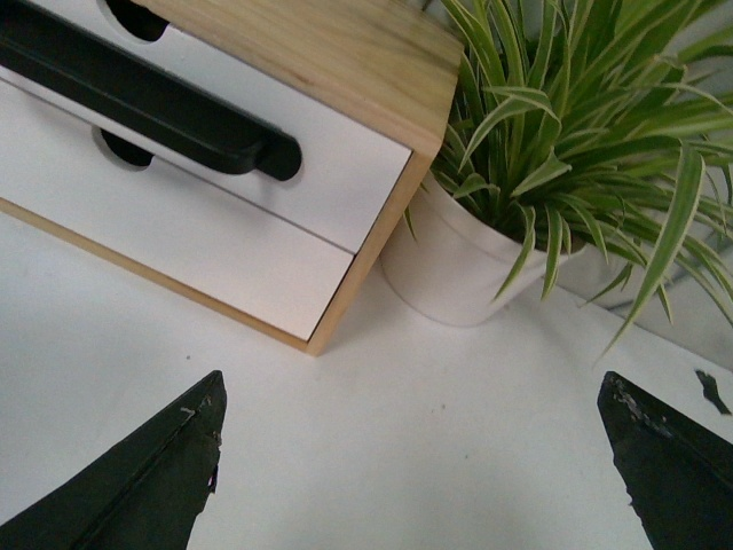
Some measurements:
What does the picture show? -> A gripper's two dark fingers reach over a white surface holding a small chest of drawers and a leafy potted plant.
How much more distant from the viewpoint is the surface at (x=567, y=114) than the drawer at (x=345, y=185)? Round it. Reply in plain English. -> 5 cm farther.
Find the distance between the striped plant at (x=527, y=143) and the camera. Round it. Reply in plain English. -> Approximately 37 cm.
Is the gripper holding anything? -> No, it's empty.
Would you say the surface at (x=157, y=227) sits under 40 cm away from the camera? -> yes
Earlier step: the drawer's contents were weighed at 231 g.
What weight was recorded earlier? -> The recorded weight was 231 g.
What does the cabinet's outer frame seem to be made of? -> It seems to be made of light wood.
